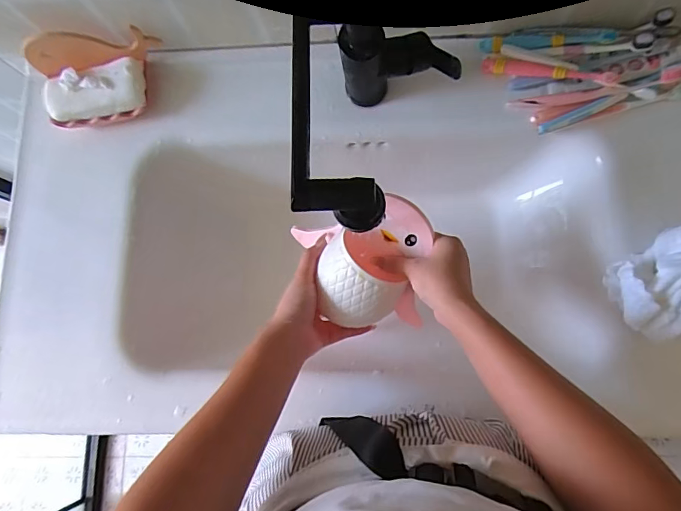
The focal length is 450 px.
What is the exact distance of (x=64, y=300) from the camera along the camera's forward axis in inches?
22.11

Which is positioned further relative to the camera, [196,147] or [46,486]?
[46,486]

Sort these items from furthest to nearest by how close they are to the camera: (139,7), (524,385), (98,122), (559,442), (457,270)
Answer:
1. (98,122)
2. (139,7)
3. (457,270)
4. (524,385)
5. (559,442)

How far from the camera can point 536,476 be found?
345 mm

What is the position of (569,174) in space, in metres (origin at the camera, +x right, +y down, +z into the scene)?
(0.287, -0.102, 0.543)

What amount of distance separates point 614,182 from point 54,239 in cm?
68.2

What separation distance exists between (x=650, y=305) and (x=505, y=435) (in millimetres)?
196

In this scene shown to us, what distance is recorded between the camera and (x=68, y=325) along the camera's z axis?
55.6 centimetres

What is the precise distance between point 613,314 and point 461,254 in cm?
19.5

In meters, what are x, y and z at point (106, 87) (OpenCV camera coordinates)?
(-0.272, -0.196, 0.548)

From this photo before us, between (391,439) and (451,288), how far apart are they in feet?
0.505

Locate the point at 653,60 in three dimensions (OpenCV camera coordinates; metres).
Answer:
(0.369, -0.229, 0.503)

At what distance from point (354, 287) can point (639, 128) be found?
0.392 metres

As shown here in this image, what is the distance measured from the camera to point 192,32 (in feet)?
1.791

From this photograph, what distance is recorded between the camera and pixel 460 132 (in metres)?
0.573

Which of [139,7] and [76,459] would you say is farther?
[76,459]

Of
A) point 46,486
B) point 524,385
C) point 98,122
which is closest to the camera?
point 524,385

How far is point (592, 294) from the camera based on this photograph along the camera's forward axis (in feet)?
1.678

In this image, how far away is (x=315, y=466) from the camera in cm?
37.7

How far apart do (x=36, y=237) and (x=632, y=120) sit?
731 millimetres

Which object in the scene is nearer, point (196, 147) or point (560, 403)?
point (560, 403)

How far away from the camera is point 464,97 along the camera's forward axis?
54.7cm

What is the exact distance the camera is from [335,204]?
15.51 inches
